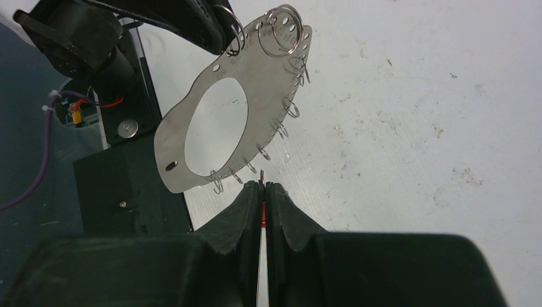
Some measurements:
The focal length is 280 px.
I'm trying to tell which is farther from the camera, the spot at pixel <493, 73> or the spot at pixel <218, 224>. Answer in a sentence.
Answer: Of the spot at pixel <493, 73> and the spot at pixel <218, 224>, the one farther from the camera is the spot at pixel <493, 73>.
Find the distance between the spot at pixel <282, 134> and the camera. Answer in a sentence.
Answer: The depth of the spot at pixel <282, 134> is 38.5 centimeters.
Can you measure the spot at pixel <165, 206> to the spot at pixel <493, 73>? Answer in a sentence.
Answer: The segment joining the spot at pixel <165, 206> and the spot at pixel <493, 73> has a length of 50.1 centimeters.
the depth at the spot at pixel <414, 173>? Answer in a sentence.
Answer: The spot at pixel <414, 173> is at a depth of 35.9 centimeters.
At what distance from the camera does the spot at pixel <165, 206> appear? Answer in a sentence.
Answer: The distance between the lens and the spot at pixel <165, 206> is 35.7 centimeters.
